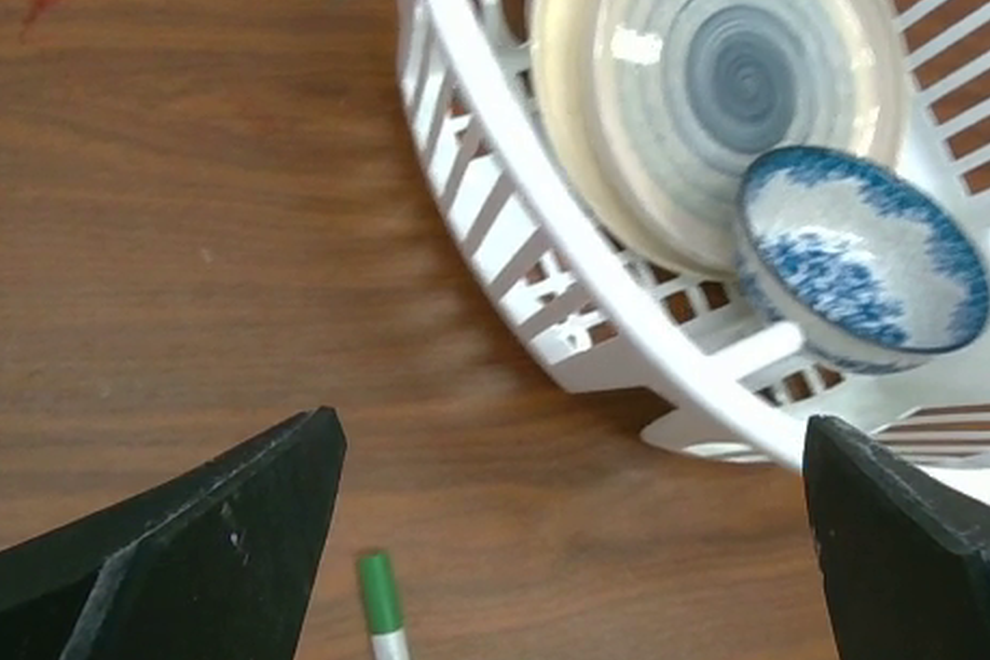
Q: Should someone behind the camera, looking the same way, grab the blue-patterned bowl at x=848, y=253 with their left or right hand if they want to reach across their body?
A: left
Q: If air were blown at the blue-patterned bowl at x=848, y=253 from the outside inward toward the photo's middle, which way would the blue-patterned bowl at x=848, y=253 be pushed, left or right?
A: left
